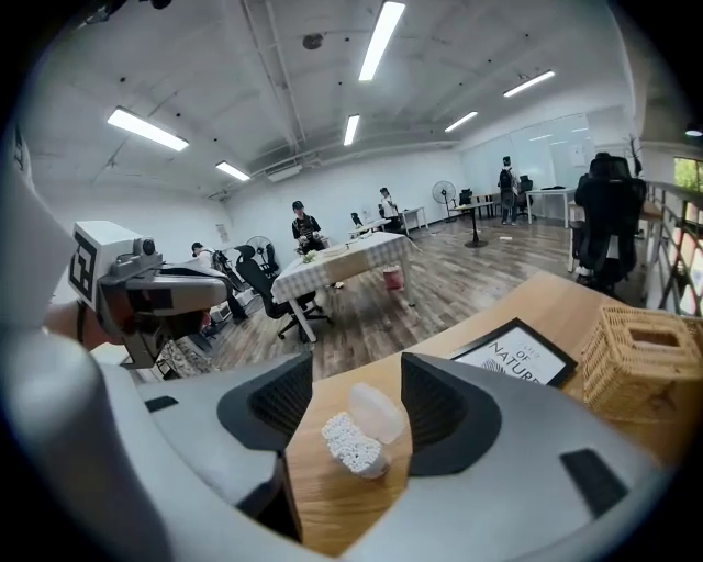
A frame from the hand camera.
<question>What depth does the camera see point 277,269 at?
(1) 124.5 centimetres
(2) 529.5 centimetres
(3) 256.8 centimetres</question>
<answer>(2) 529.5 centimetres</answer>
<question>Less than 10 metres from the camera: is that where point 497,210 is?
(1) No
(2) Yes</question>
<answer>(2) Yes</answer>
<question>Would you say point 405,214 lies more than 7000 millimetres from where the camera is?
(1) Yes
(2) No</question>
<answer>(2) No</answer>
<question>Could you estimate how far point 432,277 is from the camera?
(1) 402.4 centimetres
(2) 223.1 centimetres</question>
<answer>(2) 223.1 centimetres</answer>
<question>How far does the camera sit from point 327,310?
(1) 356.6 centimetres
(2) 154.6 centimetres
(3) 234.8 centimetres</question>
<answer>(3) 234.8 centimetres</answer>
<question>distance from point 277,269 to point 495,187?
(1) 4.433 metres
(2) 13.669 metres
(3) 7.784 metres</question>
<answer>(3) 7.784 metres</answer>
